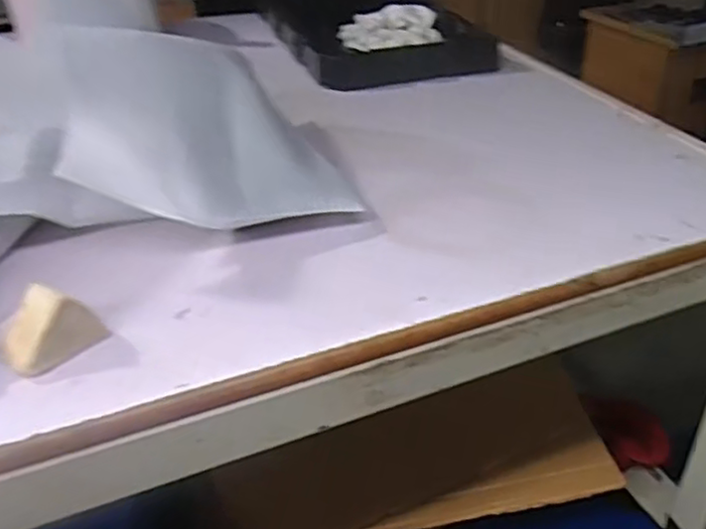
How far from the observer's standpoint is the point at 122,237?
0.49m

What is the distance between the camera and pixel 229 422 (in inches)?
14.77

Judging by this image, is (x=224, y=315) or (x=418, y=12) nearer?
(x=224, y=315)

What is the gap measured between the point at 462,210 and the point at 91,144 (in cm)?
26.3

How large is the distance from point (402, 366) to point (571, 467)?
1.252 ft

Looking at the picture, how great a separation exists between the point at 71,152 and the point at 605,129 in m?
0.47

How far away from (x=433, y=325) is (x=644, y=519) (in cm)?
56.8

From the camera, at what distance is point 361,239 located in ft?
1.58

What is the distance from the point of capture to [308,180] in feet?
1.64

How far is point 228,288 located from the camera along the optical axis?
0.44 meters

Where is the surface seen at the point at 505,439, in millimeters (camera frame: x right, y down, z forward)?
(168, 192, 698)

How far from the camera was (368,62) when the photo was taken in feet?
2.56

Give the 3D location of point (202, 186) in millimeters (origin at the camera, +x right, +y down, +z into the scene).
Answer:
(-96, -51, 462)

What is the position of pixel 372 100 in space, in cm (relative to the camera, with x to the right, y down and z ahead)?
(2.5, -17.4, 72.6)

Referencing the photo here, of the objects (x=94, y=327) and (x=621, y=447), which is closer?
(x=94, y=327)

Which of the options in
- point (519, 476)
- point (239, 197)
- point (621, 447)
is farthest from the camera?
point (621, 447)

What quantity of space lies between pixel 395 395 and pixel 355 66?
476 mm

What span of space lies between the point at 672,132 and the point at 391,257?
1.122 feet

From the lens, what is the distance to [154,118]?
1.529ft

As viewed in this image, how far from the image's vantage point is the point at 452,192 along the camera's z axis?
21.70 inches

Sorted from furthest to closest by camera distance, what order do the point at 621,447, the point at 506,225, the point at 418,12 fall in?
1. the point at 418,12
2. the point at 621,447
3. the point at 506,225

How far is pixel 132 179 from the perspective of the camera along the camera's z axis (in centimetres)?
44.0
